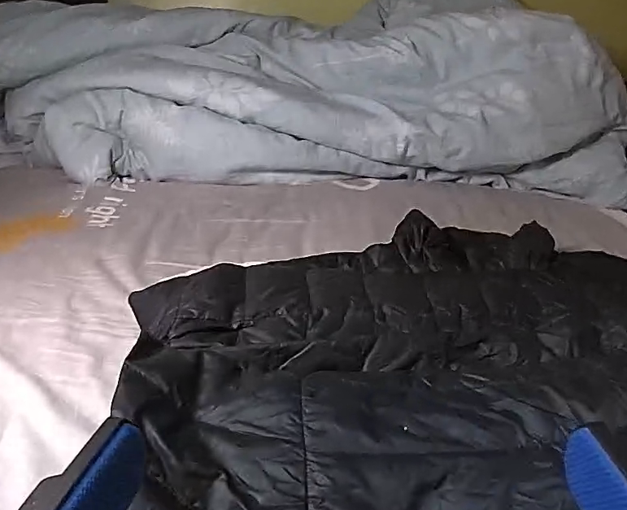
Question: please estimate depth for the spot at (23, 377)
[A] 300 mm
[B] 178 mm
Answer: A

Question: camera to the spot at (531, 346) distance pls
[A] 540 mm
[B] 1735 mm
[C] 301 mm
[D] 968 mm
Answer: C

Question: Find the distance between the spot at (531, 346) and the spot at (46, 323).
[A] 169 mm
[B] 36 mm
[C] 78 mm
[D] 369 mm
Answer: D

